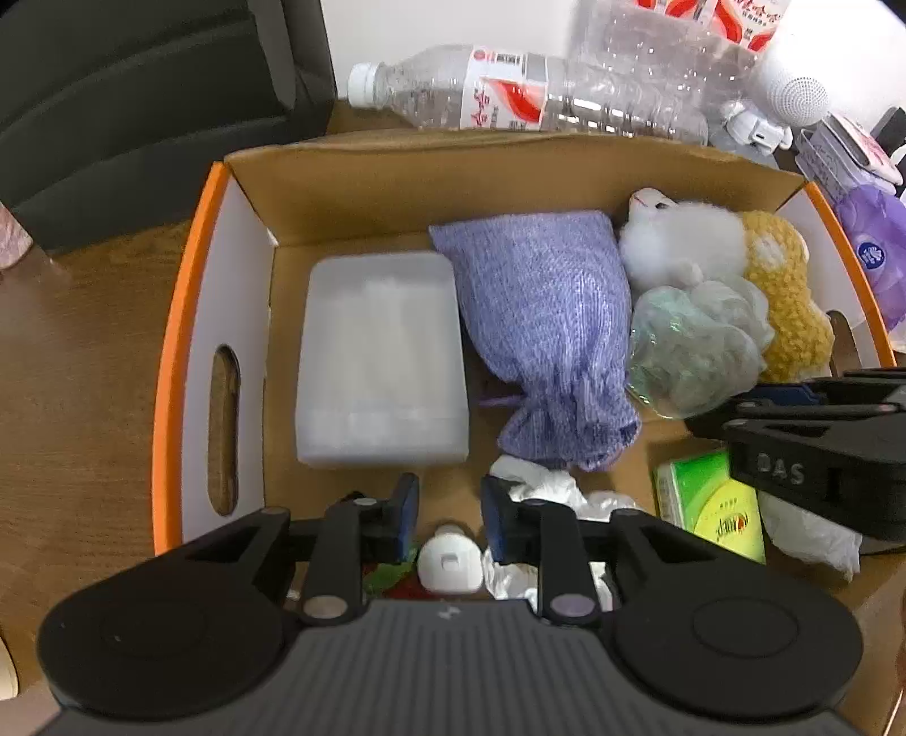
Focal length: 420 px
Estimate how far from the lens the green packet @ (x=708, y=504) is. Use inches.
About 6.1 inches.
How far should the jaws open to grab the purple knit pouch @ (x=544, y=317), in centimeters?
About 6.1 centimeters, judging by the image.
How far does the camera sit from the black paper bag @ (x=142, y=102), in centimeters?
It's roughly 13.8 centimeters from the lens.
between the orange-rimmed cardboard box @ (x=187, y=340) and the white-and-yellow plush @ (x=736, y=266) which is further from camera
Farther: the white-and-yellow plush
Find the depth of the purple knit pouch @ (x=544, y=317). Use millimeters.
It's 149 millimeters away.
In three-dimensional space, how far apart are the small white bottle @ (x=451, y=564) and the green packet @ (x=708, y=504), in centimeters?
Estimated: 11.5 centimeters.
